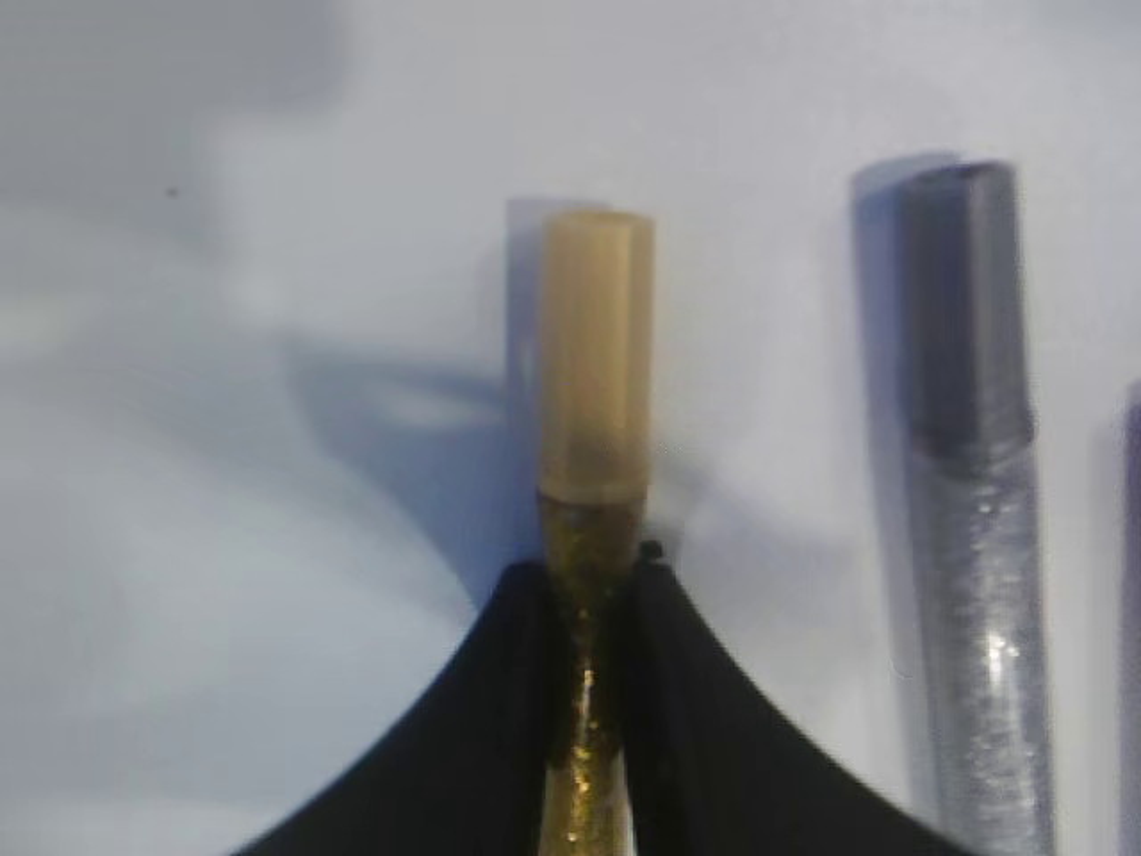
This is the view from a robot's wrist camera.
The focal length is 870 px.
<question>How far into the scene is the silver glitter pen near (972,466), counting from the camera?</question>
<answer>0.115m</answer>
